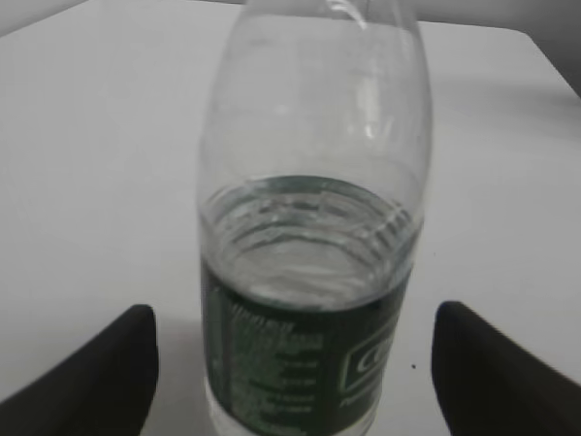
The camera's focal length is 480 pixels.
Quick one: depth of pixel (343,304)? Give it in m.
Around 0.116m.
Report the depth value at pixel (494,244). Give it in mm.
Around 271mm.
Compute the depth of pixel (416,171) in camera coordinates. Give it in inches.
Around 13.0in.
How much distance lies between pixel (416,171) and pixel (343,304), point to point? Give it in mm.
Around 233mm.
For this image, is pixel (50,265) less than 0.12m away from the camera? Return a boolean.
False
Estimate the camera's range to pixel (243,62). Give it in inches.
Around 17.7in.
